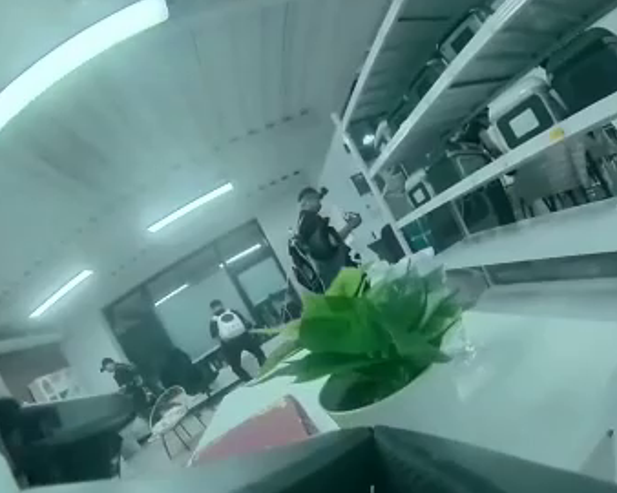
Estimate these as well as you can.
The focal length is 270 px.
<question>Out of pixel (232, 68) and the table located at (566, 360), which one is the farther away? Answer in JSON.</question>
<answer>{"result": "pixel (232, 68)"}</answer>
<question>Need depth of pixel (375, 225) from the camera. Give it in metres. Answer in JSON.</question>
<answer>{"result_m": 5.26}</answer>
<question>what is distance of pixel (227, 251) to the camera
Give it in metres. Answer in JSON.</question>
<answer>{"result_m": 5.24}</answer>
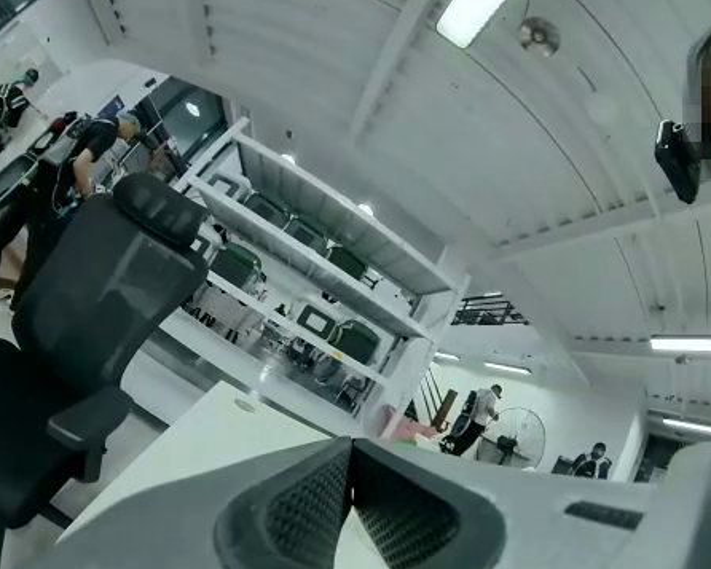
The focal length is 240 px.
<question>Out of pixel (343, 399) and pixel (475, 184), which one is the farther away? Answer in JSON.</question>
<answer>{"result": "pixel (343, 399)"}</answer>
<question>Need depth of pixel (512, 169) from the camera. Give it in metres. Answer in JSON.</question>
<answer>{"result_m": 1.70}</answer>
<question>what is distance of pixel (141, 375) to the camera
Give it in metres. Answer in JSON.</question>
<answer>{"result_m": 1.20}</answer>
